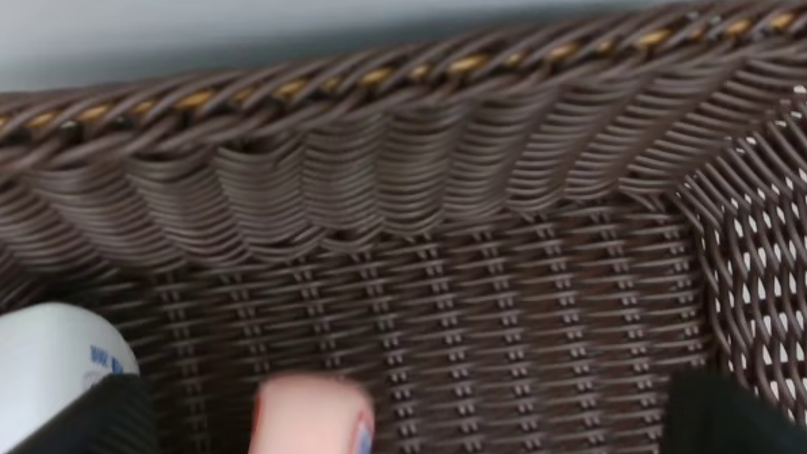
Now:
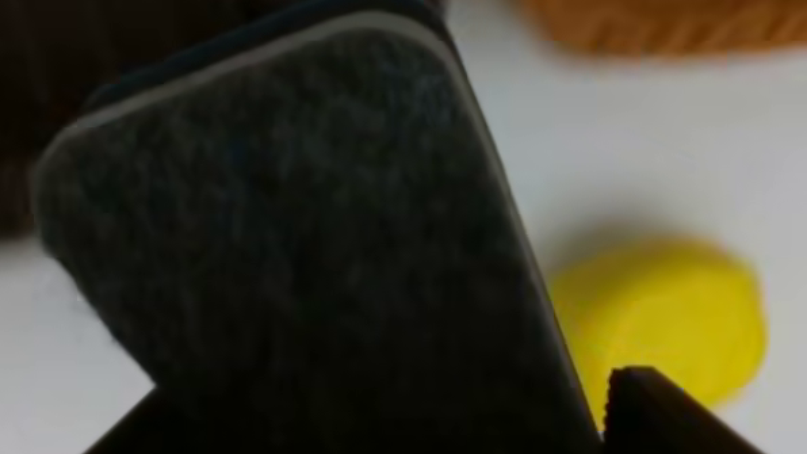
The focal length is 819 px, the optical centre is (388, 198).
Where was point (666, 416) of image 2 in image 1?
on the gripper
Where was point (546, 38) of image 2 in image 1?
out of view
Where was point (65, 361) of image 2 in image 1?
out of view
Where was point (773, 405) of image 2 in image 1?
out of view
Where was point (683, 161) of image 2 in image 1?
out of view
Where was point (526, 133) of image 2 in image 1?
out of view
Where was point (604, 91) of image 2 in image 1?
out of view
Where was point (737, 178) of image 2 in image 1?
out of view
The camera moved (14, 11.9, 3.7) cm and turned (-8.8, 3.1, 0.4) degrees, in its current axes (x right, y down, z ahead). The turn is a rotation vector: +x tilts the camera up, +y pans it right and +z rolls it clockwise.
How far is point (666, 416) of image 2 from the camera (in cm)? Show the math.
Same point in image 1: it moves with the camera, so can't triangulate
Depth: about 10.2 cm
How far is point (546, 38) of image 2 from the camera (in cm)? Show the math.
Same point in image 1: out of view, so can't triangulate
Depth: about 28.5 cm
